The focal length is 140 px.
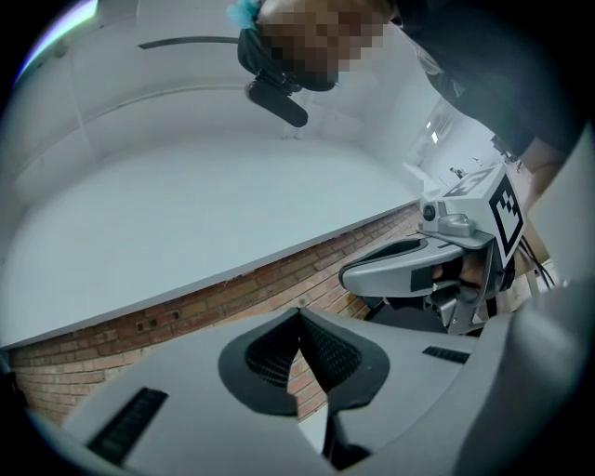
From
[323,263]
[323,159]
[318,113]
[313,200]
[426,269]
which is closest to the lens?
[426,269]

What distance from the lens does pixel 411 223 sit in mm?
1401

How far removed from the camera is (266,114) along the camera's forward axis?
1363mm

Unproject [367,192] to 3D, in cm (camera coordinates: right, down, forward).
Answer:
(64.9, -42.5, 118.9)

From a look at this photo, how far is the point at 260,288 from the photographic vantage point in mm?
604

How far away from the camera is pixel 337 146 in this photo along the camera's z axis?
1856 millimetres

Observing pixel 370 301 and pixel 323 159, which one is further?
pixel 323 159

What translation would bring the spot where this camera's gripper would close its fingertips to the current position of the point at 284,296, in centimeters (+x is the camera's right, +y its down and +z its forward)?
(-6.6, 21.1, 50.5)

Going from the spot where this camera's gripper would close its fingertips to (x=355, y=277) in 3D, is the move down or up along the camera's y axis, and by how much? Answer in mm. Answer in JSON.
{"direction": "up", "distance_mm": 22}

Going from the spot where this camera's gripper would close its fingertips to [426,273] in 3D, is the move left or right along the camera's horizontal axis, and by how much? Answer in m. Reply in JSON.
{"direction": "right", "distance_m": 0.084}

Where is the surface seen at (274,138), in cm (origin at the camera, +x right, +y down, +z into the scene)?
(-25.6, -111.9, 136.9)

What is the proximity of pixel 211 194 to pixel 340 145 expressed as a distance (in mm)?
2144

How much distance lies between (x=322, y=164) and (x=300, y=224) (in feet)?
2.89

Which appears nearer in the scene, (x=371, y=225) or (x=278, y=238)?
(x=278, y=238)

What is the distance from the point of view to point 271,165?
3.276 ft

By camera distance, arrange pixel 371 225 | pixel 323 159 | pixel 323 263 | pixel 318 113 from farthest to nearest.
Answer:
pixel 318 113
pixel 323 159
pixel 371 225
pixel 323 263

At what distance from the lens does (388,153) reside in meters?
2.04

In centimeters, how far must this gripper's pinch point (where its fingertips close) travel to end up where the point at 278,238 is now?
53.3

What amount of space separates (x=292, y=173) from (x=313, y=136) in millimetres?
1438

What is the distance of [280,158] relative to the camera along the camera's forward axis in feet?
3.61

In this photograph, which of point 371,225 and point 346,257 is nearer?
point 346,257

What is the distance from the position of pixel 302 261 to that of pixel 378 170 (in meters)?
1.94

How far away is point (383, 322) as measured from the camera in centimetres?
50.5

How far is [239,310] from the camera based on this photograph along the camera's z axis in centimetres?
52.6

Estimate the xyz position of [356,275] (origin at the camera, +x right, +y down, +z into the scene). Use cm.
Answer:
(4.7, 3.0, 10.6)

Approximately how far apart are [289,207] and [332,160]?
3.401 ft

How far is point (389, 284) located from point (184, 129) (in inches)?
77.73
